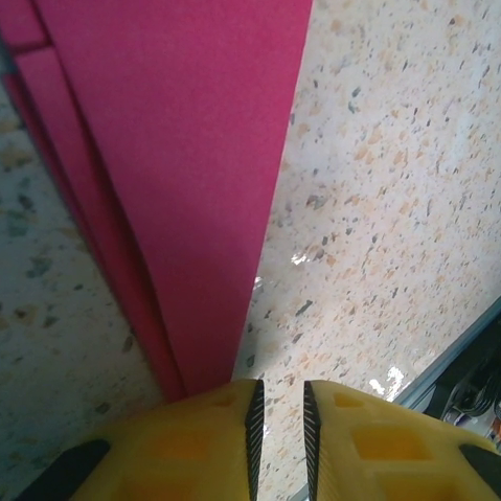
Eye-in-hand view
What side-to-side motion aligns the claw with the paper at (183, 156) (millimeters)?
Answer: left 14
